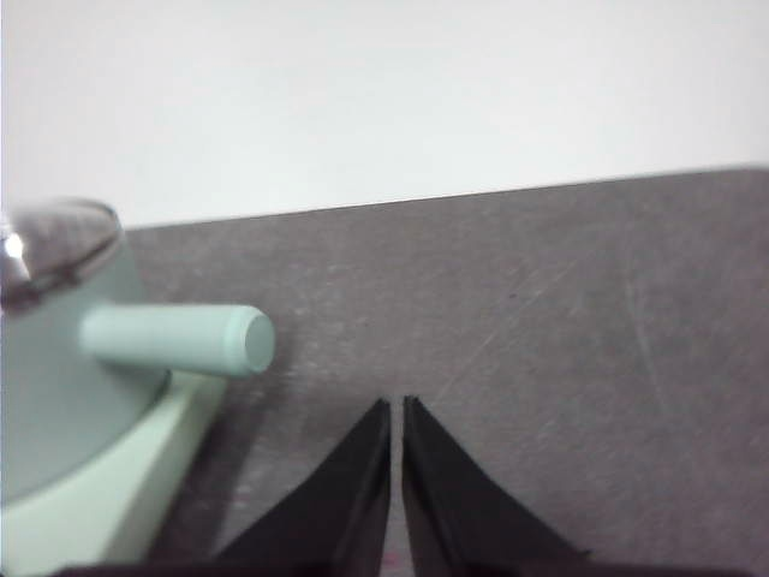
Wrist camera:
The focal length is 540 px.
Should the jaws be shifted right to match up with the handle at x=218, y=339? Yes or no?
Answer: No.
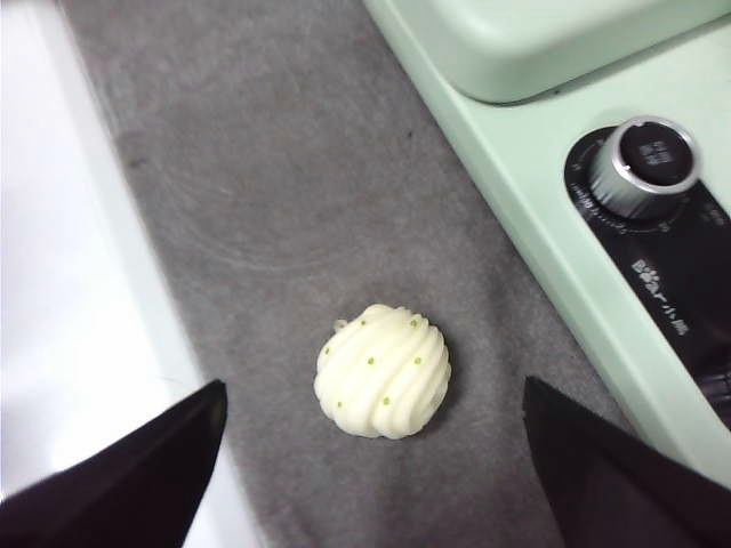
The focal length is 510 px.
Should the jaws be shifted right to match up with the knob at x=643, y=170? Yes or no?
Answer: Yes.
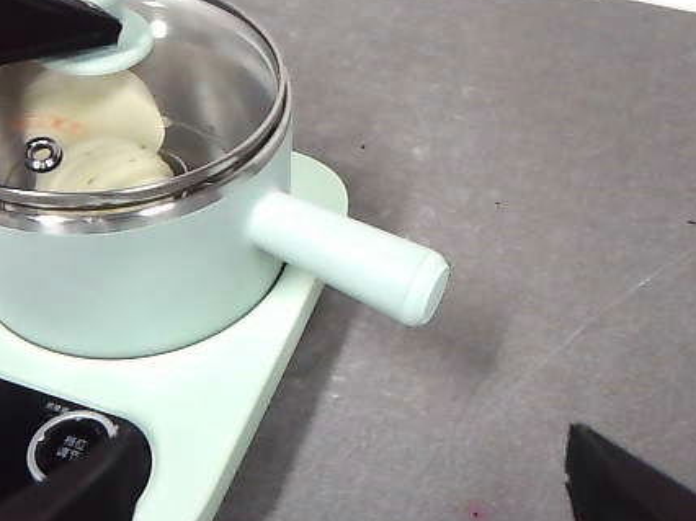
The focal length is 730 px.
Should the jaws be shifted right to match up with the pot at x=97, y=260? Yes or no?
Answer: No.
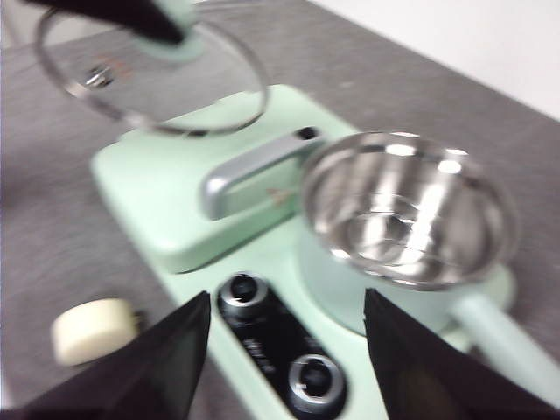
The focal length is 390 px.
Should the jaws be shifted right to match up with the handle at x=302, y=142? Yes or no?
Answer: Yes.
